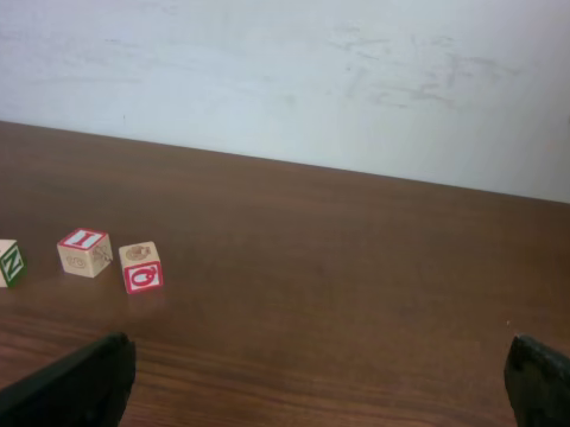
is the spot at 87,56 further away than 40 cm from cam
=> yes
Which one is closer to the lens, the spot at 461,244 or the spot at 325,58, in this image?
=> the spot at 461,244
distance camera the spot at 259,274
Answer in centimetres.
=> 38.2 cm
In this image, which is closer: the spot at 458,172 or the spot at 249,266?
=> the spot at 249,266
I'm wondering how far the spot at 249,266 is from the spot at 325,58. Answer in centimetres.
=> 33.1 cm
